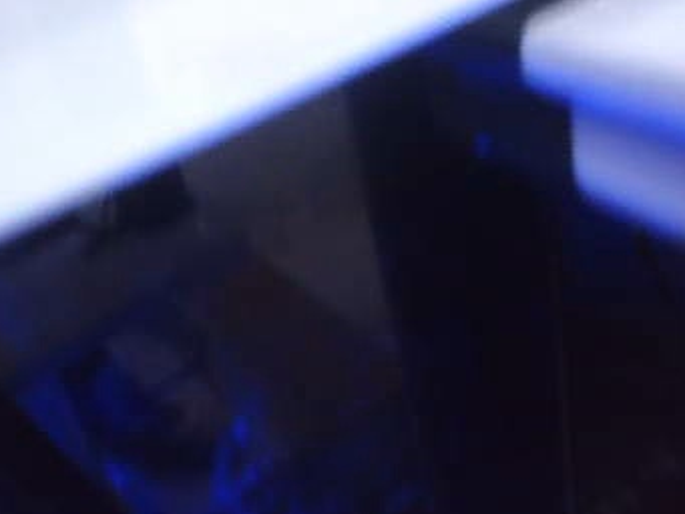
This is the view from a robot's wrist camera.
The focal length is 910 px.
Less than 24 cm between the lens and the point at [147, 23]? yes
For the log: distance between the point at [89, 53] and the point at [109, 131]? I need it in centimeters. 2.1 cm
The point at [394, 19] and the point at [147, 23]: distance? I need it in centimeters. 2.9 cm
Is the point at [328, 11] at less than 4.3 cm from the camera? no
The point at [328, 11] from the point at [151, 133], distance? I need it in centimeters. 2.5 cm
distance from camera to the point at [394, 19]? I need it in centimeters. 8.4 cm
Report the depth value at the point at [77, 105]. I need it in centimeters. 8.1 cm
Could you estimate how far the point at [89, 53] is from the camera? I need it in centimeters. 9.3 cm
